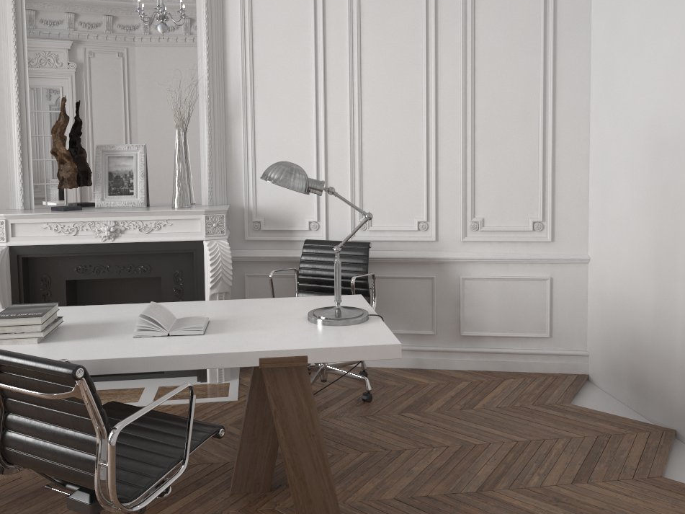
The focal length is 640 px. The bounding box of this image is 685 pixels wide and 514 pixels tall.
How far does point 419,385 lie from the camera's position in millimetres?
4173

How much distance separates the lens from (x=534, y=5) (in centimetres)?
405

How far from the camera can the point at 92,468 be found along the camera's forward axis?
1.81m

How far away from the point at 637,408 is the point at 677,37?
2088mm

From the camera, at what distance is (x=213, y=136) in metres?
4.39

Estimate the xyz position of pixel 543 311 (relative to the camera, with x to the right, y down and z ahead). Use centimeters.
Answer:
(135, 36, 434)

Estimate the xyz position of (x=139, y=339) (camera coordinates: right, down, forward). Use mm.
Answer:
(-807, 324, 2555)

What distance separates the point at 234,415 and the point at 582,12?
3304mm

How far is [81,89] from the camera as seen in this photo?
423 centimetres

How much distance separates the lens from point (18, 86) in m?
4.14

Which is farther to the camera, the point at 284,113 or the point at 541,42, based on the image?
the point at 284,113

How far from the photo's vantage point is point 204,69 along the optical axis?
14.1 ft

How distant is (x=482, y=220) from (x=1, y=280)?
309 cm

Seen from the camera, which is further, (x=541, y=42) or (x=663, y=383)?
(x=541, y=42)

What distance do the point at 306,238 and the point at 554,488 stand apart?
227 centimetres

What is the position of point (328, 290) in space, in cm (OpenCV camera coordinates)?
(-9, 21, 416)

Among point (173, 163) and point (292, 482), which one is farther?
point (173, 163)

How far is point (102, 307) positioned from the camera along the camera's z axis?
3.11 metres

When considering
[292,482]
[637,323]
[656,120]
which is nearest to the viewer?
[292,482]

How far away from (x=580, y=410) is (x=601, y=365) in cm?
55

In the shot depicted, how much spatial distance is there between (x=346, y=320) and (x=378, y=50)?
2.25 metres

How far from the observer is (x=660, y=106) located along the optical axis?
134 inches

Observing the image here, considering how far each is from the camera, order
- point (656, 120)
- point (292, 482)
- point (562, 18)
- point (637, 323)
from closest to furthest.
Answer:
1. point (292, 482)
2. point (656, 120)
3. point (637, 323)
4. point (562, 18)
